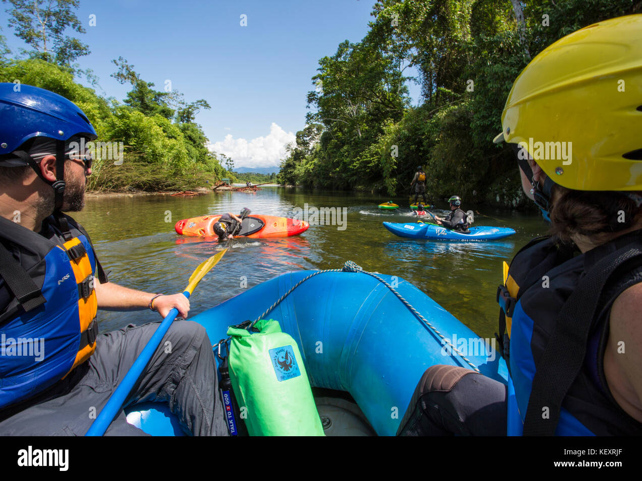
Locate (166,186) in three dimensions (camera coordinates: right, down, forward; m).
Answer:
(-12.92, -4.50, 26.67)

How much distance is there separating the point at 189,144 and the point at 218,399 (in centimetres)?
4607

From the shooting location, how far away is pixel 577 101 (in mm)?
949

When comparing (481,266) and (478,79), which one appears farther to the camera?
(478,79)

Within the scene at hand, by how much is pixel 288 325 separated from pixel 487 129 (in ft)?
42.8

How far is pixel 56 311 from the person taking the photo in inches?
57.3

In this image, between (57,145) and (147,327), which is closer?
(57,145)

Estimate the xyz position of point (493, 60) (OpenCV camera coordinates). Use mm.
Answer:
(6120, -6398, 11322)

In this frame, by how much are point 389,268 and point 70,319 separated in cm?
549

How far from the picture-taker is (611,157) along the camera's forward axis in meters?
0.89

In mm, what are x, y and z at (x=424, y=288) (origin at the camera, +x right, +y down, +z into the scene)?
(1723, 794, 5327)

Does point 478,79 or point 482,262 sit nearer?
point 482,262

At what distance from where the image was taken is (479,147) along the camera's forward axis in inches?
566

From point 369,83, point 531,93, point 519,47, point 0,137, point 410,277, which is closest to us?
point 531,93

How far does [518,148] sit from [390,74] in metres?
27.7

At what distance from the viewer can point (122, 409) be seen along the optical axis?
60.4 inches

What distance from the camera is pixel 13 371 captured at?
4.20 feet

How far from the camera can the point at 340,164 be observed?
106 ft

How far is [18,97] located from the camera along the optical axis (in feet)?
4.77

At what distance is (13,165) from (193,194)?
2782 cm

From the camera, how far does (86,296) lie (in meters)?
1.65

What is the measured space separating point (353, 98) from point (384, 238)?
23.5 metres

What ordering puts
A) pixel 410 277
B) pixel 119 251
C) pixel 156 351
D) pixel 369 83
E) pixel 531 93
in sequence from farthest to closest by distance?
1. pixel 369 83
2. pixel 119 251
3. pixel 410 277
4. pixel 156 351
5. pixel 531 93
